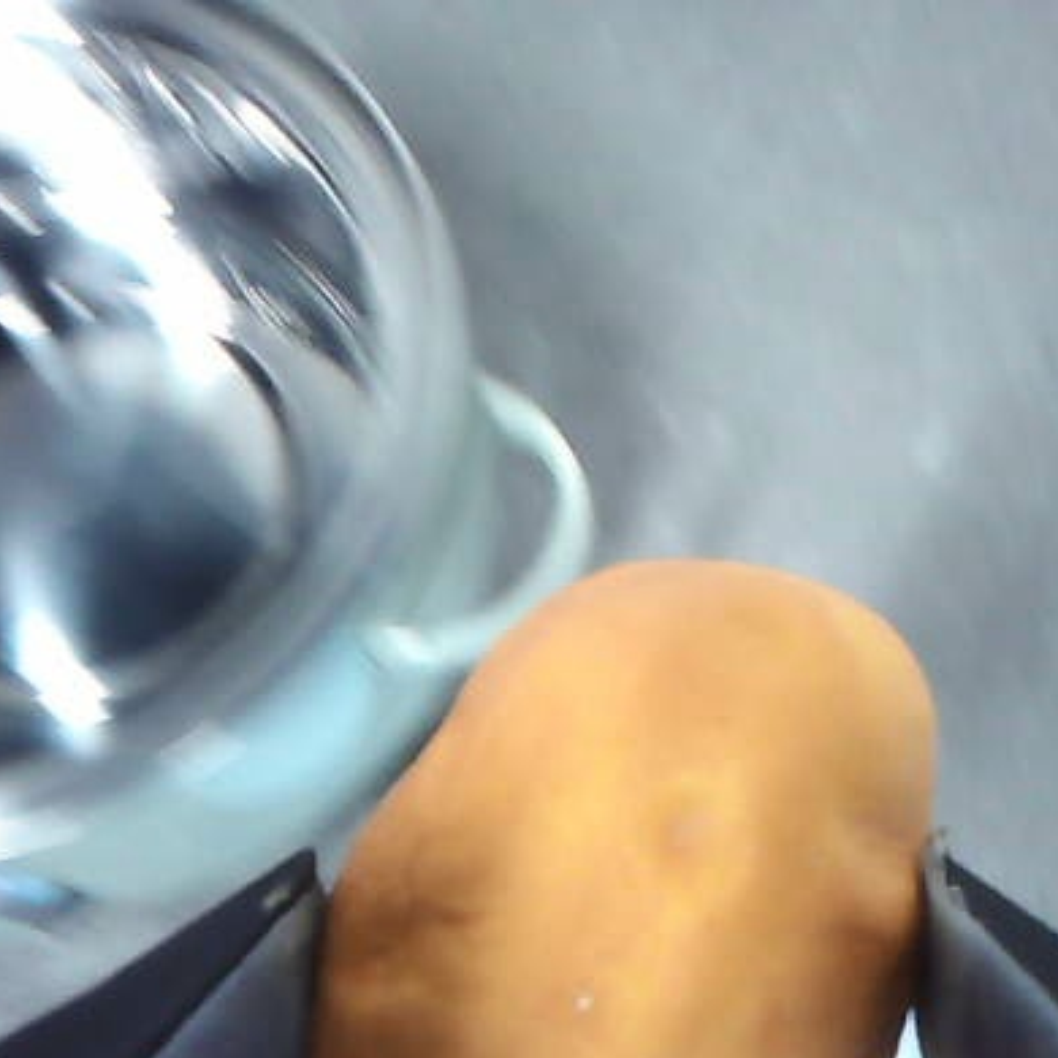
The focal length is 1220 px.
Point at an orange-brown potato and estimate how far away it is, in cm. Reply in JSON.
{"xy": [622, 934], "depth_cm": 10.1}
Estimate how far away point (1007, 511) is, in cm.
42.4
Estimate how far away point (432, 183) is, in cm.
44.4
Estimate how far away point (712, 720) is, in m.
0.111
